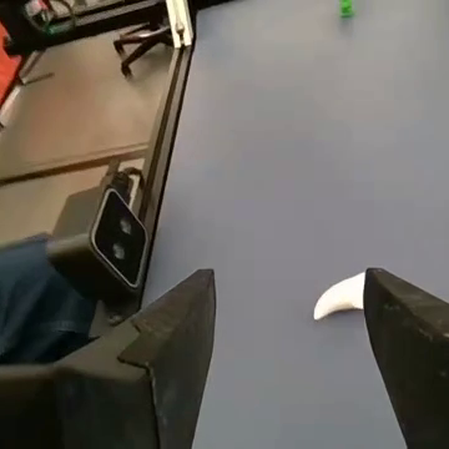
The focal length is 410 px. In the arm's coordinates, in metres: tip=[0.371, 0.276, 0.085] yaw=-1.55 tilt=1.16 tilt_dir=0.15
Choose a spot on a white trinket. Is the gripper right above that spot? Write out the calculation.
White trinket: at (341, 296)
Spot straight below the gripper: (337, 410)
Error right in the picture ≈ 0.010 m
Error up in the picture ≈ 0.048 m
Picture right, in the arm's axes = (cos(yaw), sin(yaw)) = (cos(-1.55), sin(-1.55)) = (0.021, -1.000)
Picture up, in the arm's axes = (-sin(yaw), cos(yaw)) = (1.000, 0.021)
Move = error right · picture right + error up · picture up = 0.010 · (0.021, -1.000) + 0.048 · (1.000, 0.021) = (0.048, -0.009) m
Target = tip + move = (0.371, 0.276) + (0.048, -0.009) = (0.419, 0.267) m
Distance to move = √(0.048² + (-0.009)²) = 0.049 m
Lined up (within 0.02 m)? 0.049 ≥ 0.02, so no
